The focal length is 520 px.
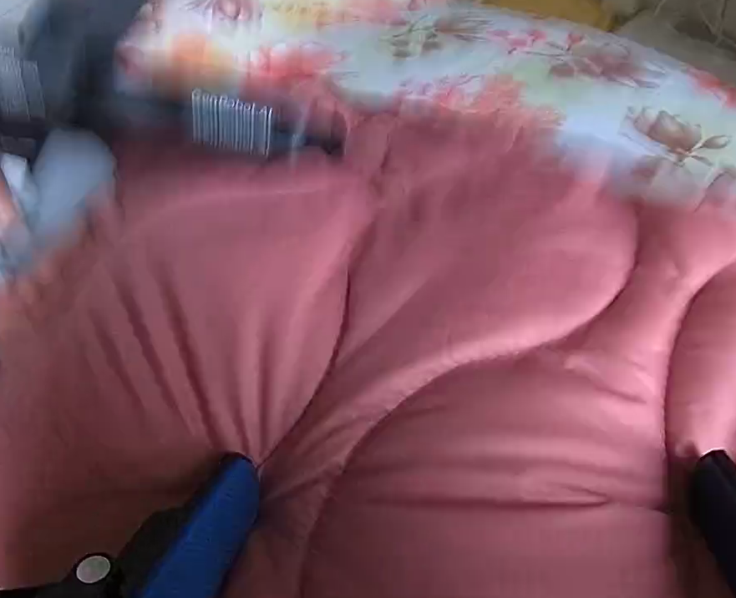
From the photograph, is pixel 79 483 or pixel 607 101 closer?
pixel 79 483

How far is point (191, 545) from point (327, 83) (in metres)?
0.299

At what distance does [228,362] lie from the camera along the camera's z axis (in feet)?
0.401

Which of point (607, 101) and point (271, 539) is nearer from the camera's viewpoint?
point (271, 539)

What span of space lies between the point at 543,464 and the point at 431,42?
0.335 metres

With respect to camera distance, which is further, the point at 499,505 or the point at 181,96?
the point at 181,96

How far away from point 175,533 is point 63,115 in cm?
12.8

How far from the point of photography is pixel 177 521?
8.4cm

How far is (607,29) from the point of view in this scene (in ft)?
2.451

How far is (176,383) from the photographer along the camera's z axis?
12.1cm

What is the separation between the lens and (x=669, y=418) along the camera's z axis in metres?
0.102

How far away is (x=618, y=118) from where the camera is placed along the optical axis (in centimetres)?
26.4

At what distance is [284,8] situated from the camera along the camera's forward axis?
383 millimetres

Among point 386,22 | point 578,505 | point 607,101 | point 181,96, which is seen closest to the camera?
point 578,505

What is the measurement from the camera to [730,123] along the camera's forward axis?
0.257 m

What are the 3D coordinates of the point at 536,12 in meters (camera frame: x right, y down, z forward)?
(0.267, -0.504, 0.760)

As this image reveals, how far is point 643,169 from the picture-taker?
0.759ft

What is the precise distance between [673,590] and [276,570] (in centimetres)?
8.2

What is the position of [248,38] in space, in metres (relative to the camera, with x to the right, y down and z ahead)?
(-0.102, -0.202, 0.361)

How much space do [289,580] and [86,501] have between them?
0.188ft

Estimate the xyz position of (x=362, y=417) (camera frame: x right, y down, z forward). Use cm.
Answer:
(-0.2, 2.6, 11.2)

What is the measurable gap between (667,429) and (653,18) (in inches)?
38.08

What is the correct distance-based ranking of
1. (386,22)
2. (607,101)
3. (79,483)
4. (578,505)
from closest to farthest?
(578,505) < (79,483) < (607,101) < (386,22)
